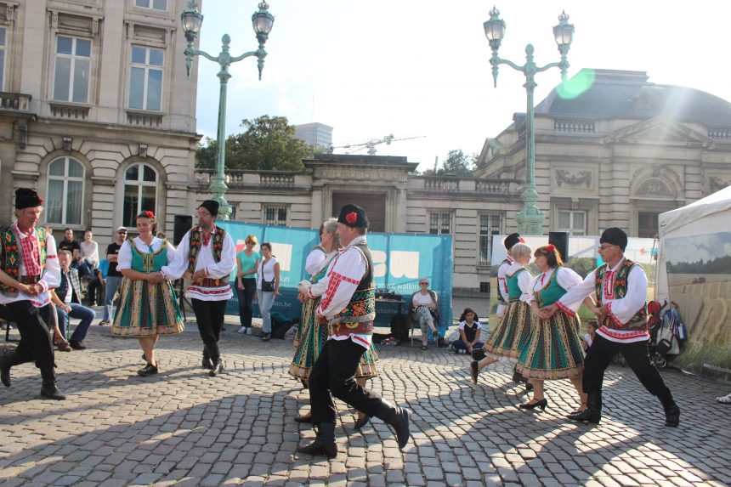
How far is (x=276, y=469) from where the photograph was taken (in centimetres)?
404

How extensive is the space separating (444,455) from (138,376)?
159 inches

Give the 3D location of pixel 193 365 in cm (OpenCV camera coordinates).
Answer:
(-237, 167, 761)

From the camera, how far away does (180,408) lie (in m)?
5.39

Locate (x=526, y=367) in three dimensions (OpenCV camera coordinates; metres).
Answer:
(1.80, 1.38, 6.17)

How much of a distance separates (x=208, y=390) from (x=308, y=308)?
1.53m

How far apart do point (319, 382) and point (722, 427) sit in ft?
15.0

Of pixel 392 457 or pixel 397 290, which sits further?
pixel 397 290

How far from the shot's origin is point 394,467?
416 cm

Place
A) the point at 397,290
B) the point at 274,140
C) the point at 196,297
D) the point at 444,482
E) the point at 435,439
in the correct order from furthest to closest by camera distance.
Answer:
the point at 274,140, the point at 397,290, the point at 196,297, the point at 435,439, the point at 444,482

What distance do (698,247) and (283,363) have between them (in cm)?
732

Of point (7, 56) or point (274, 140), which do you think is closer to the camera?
point (7, 56)

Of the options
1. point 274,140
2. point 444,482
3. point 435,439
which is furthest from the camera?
point 274,140

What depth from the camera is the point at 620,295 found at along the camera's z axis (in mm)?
5746

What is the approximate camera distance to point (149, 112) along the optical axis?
25562 millimetres

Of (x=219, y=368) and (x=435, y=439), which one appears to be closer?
(x=435, y=439)

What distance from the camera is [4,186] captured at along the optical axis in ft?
79.0

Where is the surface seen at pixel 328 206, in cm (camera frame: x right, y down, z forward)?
(-175, -177, 2611)

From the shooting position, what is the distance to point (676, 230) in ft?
33.5

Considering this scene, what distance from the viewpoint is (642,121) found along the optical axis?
2798cm

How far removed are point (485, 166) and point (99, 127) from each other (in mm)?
22991

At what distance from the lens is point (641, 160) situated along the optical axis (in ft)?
91.9

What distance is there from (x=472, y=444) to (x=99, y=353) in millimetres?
5958
